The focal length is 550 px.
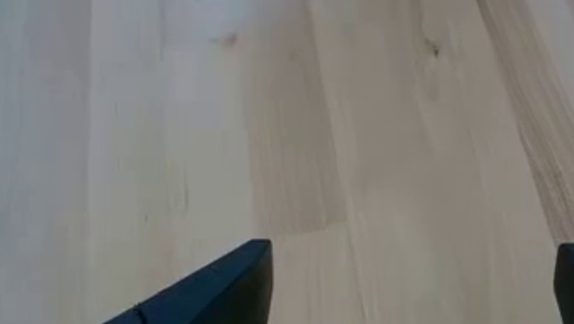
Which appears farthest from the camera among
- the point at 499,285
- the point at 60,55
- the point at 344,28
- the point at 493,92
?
the point at 60,55

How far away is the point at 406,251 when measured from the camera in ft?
0.85

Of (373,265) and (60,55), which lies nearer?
(373,265)

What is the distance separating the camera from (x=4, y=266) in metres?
0.32

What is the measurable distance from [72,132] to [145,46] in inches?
2.62

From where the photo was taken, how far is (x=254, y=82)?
1.051 ft

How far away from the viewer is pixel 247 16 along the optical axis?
0.34 meters

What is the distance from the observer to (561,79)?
0.889ft

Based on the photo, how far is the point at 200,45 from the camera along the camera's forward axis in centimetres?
34.1

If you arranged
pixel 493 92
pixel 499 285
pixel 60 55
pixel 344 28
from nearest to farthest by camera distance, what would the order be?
pixel 499 285 < pixel 493 92 < pixel 344 28 < pixel 60 55

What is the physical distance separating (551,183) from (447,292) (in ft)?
0.24

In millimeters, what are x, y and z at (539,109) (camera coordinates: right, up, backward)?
(129, 27, -268)

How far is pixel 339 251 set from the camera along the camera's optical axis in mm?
270

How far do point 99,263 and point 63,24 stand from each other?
16.5 centimetres

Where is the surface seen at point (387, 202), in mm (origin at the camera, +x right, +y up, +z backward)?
(51, -20, -272)

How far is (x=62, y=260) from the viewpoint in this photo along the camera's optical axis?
0.31 metres

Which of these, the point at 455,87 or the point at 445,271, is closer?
the point at 445,271

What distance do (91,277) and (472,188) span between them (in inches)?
7.96

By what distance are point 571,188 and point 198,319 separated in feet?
0.75

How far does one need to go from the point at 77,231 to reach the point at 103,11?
14.6 cm

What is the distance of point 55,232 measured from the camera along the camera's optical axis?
0.32 meters

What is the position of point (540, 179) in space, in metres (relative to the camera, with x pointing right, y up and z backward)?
(0.124, -0.009, -0.255)
